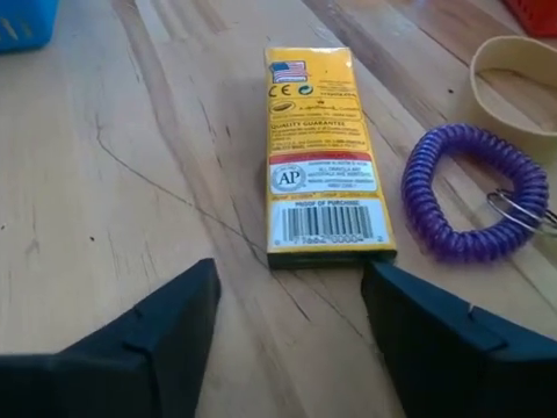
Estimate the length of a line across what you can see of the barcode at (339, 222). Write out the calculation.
Real size: about 2.3 cm
Edge pixels: (283, 225), (371, 221)
Size in the image = sqrt((371 - 283)^2 + (225 - 221)^2) = 88 px
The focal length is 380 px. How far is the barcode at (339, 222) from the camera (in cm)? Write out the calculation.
Depth = focal length * real size / size in the image = 380 * 2.3 / 88 = 9.9 cm
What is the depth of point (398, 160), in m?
0.125
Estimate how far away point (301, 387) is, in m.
0.088
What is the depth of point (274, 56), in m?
0.133
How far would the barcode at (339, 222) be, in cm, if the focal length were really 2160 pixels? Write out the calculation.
Depth = focal length * real size / size in the image = 2160 * 2.3 / 88 = 56.5 cm
